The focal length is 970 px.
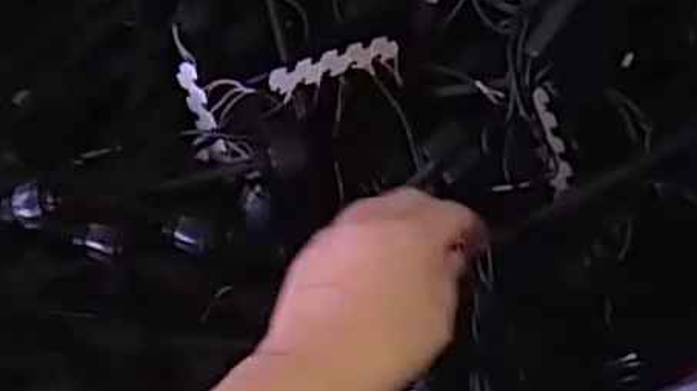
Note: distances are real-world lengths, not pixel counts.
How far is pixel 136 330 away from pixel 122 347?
0.044ft

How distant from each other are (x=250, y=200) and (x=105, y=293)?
10.6cm

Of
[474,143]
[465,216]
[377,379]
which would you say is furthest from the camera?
[474,143]

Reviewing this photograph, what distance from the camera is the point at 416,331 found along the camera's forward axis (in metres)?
0.409

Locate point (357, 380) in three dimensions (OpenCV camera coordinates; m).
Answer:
(0.004, 0.074, 0.390)

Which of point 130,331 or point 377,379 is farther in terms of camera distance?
point 130,331

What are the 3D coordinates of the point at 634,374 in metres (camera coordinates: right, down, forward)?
(0.169, 0.106, 0.582)

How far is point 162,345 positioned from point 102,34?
0.195 metres

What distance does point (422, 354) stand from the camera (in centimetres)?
41.2

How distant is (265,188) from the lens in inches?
22.07

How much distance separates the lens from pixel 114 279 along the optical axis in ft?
1.894

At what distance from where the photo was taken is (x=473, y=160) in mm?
544

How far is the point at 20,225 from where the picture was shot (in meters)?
0.554

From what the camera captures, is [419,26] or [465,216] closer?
[465,216]

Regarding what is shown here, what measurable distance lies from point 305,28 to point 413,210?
17.4cm

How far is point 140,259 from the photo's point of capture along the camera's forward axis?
56.1 cm

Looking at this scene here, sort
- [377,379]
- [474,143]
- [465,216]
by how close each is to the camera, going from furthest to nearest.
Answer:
[474,143], [465,216], [377,379]

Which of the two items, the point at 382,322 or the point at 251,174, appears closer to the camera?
the point at 382,322

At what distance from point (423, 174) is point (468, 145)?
30mm

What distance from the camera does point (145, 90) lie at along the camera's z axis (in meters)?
0.597

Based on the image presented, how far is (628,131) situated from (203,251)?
24.9 centimetres

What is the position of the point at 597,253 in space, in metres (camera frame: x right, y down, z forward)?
(0.136, 0.031, 0.536)

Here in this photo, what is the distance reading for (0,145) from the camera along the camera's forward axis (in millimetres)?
609
